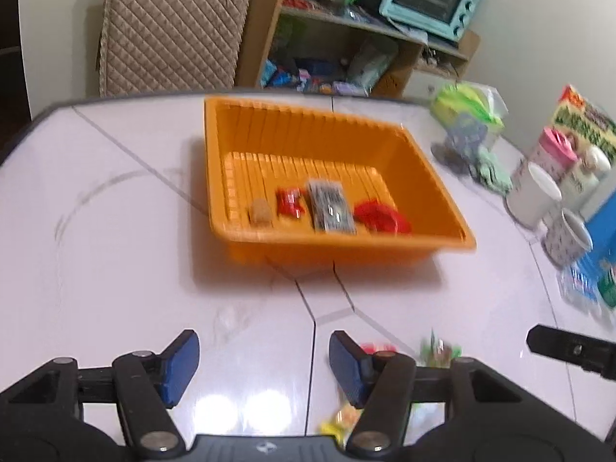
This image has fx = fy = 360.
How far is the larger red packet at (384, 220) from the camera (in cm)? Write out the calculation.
Real size: about 7.0 cm
Edge pixels: (354, 207), (410, 231)
Size in pixels = sqrt((410 - 354)^2 + (231 - 207)^2) = 61 px
Distance from the camera = focal length * real size / size in pixels = 360 * 7.0 / 61 = 41.3 cm
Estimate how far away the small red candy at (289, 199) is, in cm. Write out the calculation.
Real size: about 3.2 cm
Edge pixels: (289, 189), (291, 219)
Size in pixels = sqrt((291 - 289)^2 + (219 - 189)^2) = 30 px
Distance from the camera = focal length * real size / size in pixels = 360 * 3.2 / 30 = 38.4 cm
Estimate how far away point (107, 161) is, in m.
0.382
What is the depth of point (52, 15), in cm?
86.7
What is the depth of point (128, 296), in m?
0.290
